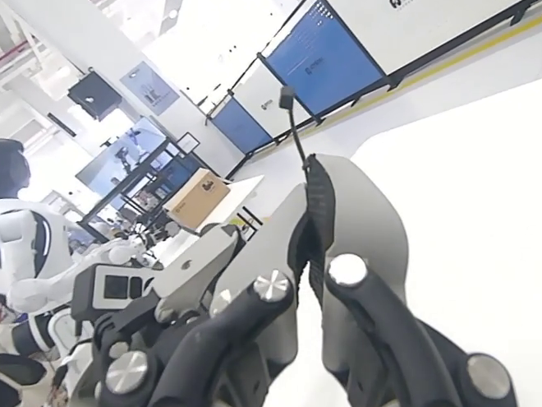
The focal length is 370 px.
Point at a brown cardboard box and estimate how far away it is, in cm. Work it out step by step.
Location: (192, 203)
Endpoints: (176, 221), (217, 177)
Span in the image = sqrt((217 - 176)^2 + (221 - 177)^2) = 60 px
True span ≈ 27.3 cm
Distance from the camera = focal length * true span / span in the image = 370 * 27.3 / 60 = 168.3 cm
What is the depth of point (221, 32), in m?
6.653
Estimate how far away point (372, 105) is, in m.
3.016
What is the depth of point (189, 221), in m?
1.695
